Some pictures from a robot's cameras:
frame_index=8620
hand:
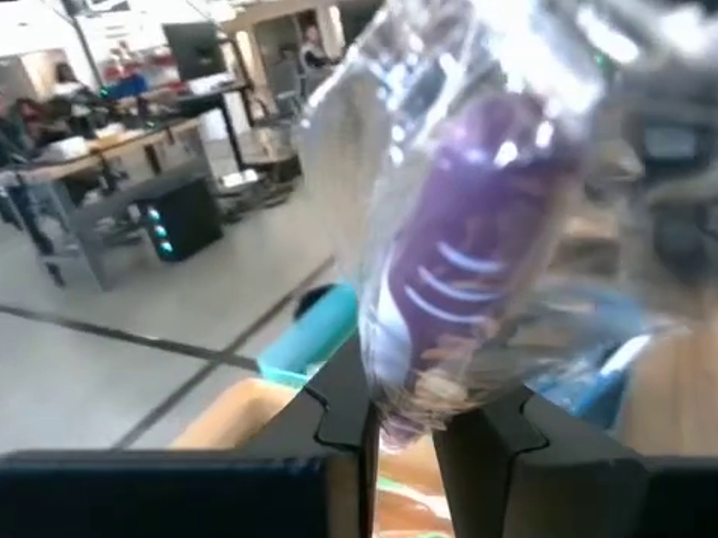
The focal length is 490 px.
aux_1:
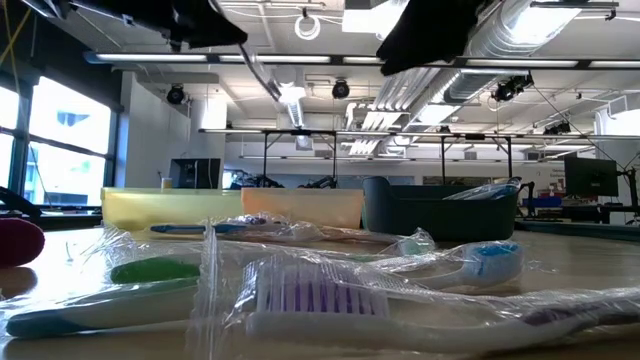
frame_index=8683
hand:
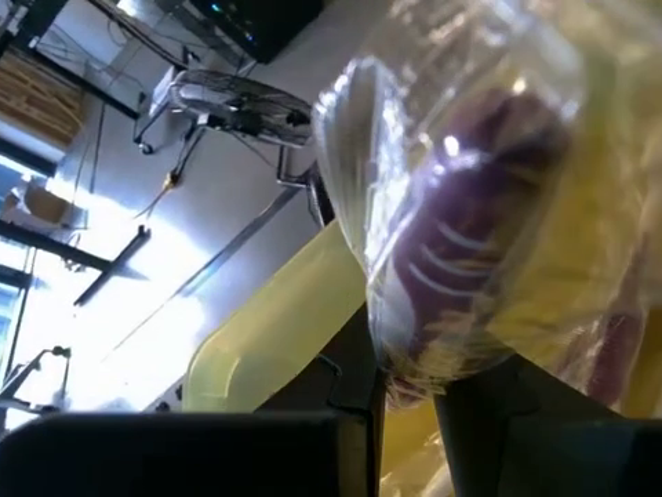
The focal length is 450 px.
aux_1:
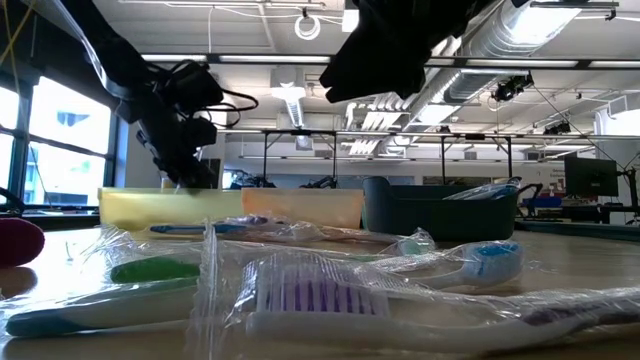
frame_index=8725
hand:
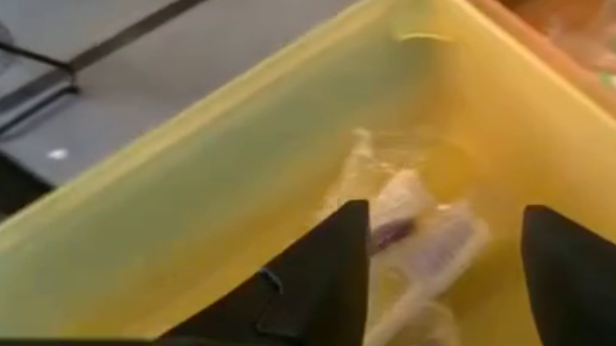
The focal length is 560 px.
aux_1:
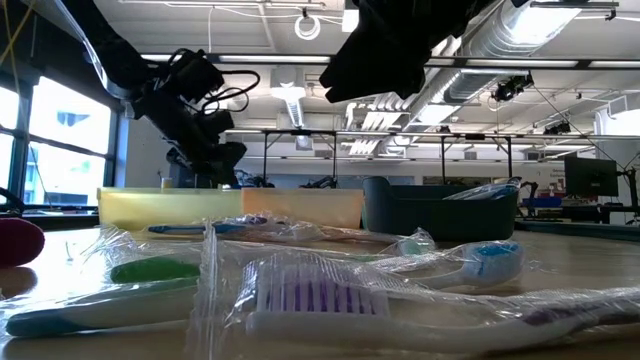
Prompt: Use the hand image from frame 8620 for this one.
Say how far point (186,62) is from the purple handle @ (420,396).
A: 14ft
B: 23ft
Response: A

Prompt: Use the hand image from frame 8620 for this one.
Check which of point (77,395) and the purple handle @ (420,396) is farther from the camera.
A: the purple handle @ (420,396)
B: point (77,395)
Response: B

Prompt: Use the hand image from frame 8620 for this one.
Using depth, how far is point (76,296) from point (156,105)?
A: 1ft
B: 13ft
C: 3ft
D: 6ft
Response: D

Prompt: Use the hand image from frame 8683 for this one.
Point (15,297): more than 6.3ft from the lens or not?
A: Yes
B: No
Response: A

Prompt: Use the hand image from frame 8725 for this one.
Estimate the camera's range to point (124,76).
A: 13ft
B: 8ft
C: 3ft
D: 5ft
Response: D

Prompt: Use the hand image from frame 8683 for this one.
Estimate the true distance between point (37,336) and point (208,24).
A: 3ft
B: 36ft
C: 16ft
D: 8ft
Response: D

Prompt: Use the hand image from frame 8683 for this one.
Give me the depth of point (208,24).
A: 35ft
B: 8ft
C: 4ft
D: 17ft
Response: B

